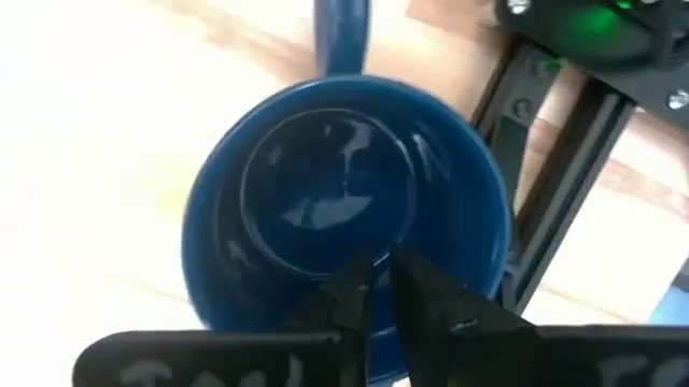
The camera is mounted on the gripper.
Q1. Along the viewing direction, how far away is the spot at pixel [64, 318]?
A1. 7.4 in.

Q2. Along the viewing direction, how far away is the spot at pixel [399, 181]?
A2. 6.3 in.

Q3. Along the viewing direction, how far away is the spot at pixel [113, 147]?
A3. 6.8 in.

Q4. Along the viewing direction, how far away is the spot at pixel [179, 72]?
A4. 6.6 in.

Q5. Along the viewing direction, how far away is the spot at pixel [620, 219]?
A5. 8.9 in.

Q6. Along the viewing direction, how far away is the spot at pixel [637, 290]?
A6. 9.5 in.

